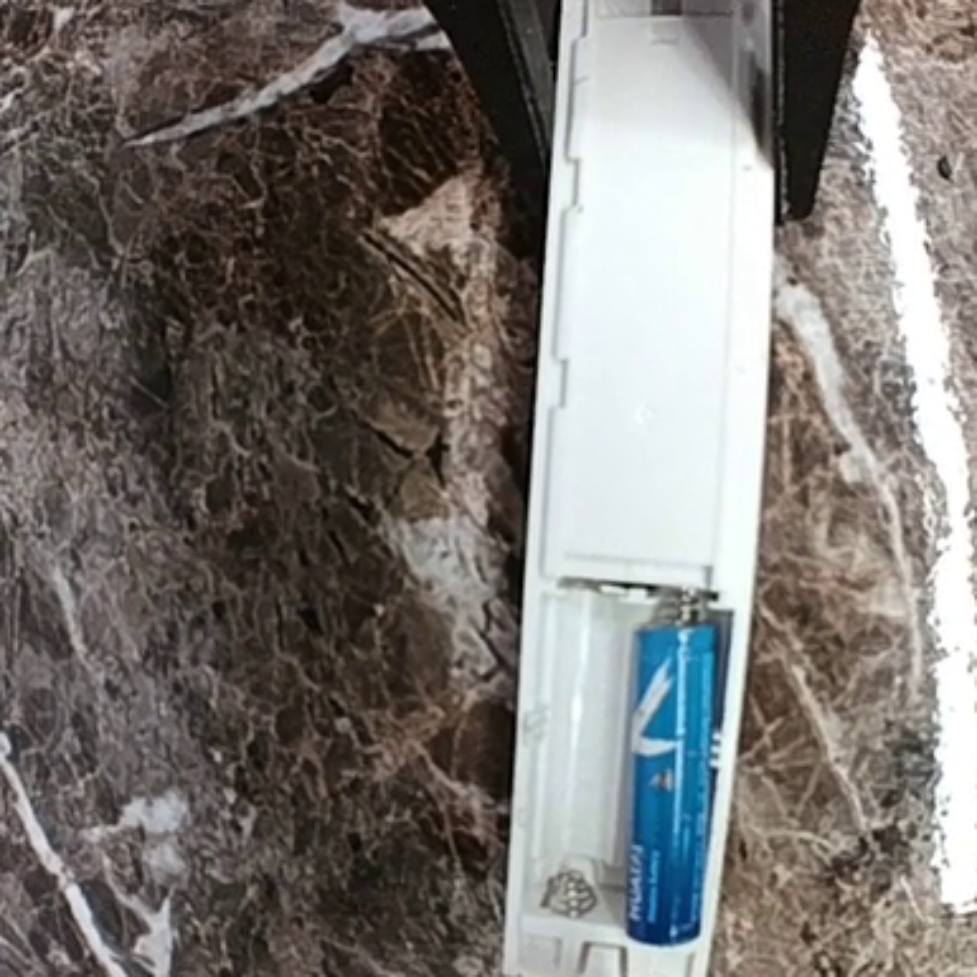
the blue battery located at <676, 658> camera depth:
106 mm
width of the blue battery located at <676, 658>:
10 mm
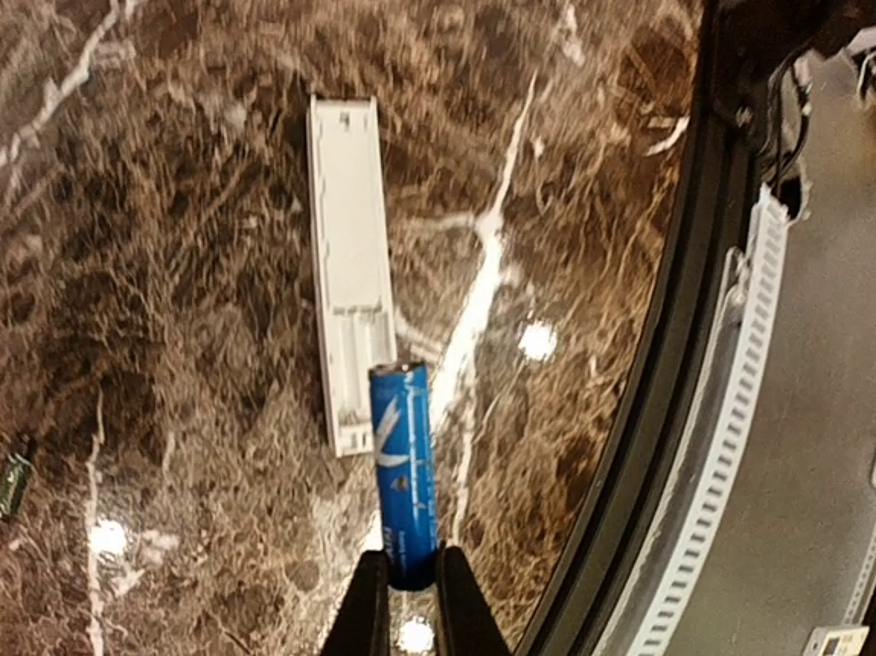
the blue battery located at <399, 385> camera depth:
84 mm
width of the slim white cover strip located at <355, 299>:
30 mm
